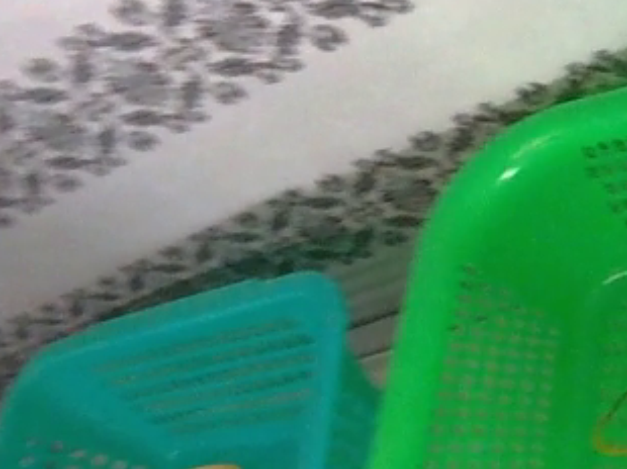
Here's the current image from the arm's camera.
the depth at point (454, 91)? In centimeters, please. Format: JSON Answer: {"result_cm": 35.9}
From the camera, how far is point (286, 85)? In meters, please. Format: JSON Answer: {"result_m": 0.369}
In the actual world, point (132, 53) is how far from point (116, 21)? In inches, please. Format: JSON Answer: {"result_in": 0.7}
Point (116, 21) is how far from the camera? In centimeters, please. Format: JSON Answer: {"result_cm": 35.0}
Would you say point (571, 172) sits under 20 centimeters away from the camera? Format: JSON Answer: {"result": false}
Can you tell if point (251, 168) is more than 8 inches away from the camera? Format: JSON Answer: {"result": true}
